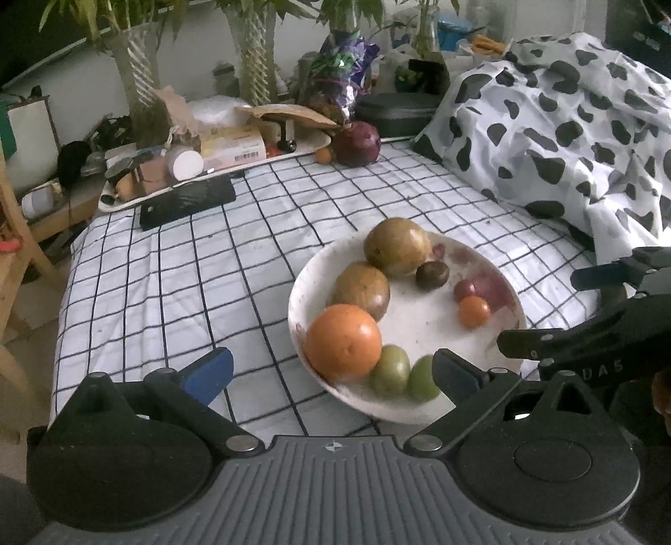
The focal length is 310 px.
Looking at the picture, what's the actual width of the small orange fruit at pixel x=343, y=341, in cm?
Around 5.0cm

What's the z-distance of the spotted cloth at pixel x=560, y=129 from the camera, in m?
Around 0.437m

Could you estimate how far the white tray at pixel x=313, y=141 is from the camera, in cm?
Around 54.1cm

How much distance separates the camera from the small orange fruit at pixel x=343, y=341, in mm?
Around 191mm

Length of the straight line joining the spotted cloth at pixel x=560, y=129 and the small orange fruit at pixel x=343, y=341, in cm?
Around 60.3cm

